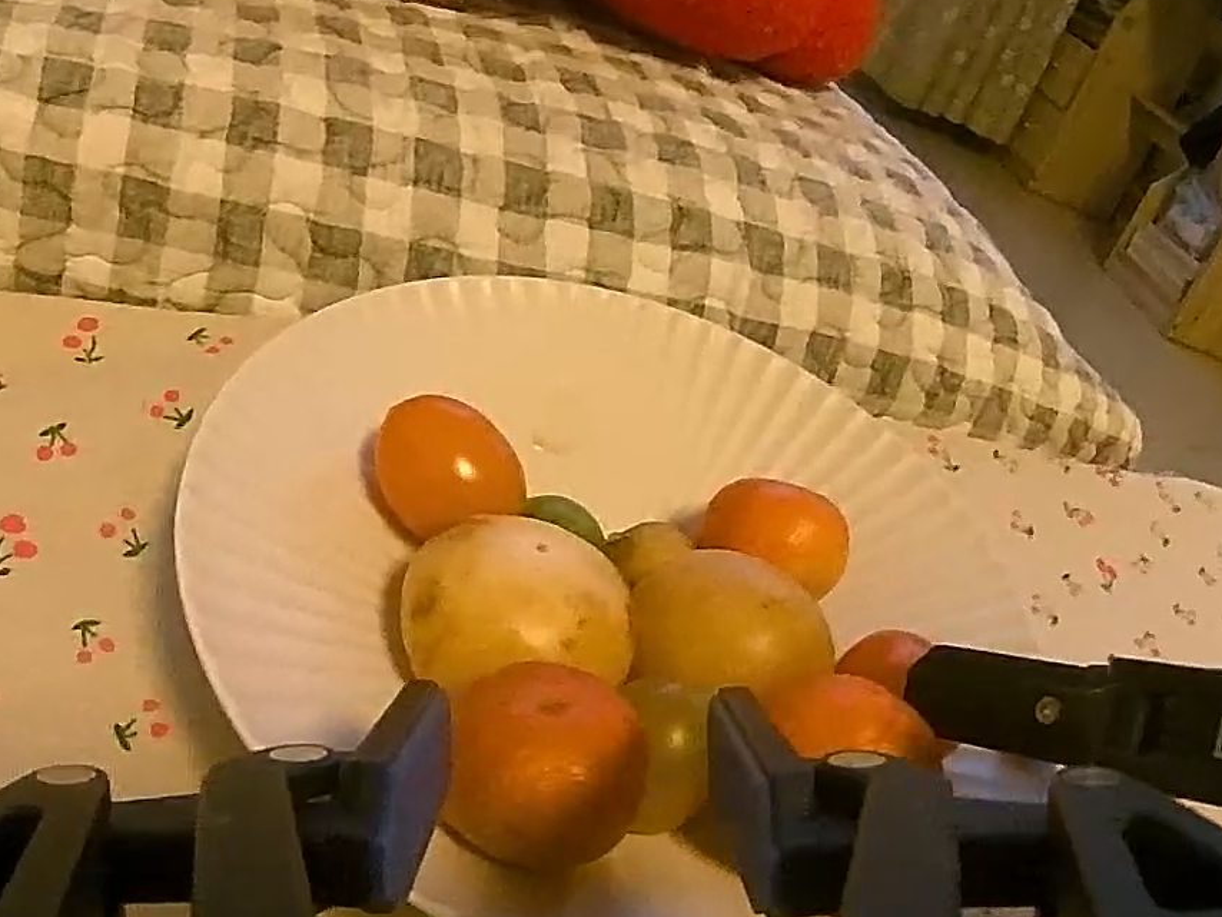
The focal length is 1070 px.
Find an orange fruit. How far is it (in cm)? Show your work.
Position in the image: (550, 754)
Edge pixels: (538, 869), (557, 664)
Size in pixels = √((557 − 538)² + (869 − 664)²) = 206 px
True size ≈ 3.6 cm
Depth = focal length × true size ÷ size in pixels = 1070 × 3.6 ÷ 206 = 18.7 cm
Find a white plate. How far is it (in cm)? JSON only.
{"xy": [628, 406], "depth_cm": 30.5}
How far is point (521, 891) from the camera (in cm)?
17.5
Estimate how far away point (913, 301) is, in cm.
40.0
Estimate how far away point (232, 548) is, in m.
0.206
